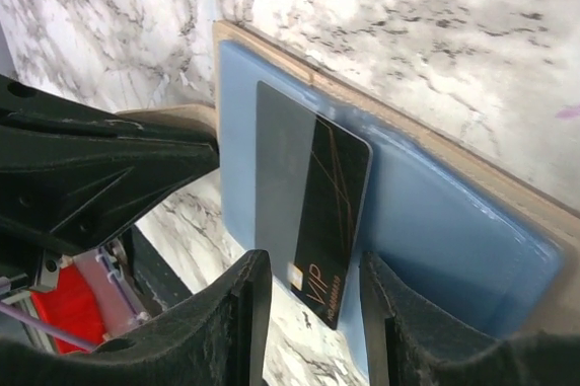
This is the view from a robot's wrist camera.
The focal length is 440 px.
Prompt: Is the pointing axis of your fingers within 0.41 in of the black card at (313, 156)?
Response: No

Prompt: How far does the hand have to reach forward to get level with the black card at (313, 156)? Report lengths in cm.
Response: 2.4 cm

